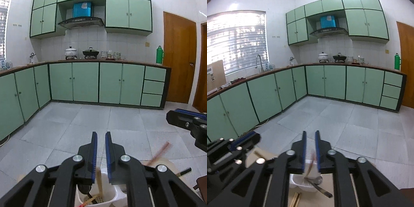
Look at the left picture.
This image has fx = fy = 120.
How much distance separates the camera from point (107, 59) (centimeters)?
About 189.3 centimeters
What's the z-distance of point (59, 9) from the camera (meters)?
About 1.669 meters
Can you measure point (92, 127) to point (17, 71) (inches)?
About 47.9 inches
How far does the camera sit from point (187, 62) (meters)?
About 2.075 meters
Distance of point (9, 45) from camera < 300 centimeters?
Yes
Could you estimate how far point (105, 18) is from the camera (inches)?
About 63.6 inches
